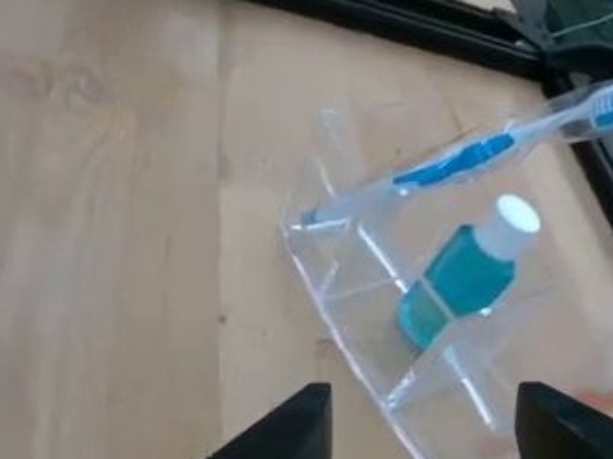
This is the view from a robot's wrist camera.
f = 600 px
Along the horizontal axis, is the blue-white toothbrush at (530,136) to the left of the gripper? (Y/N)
N
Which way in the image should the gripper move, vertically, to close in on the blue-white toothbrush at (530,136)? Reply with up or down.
up
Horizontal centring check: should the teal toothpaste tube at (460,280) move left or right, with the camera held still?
left
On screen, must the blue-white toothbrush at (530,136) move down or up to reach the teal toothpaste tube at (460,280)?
down
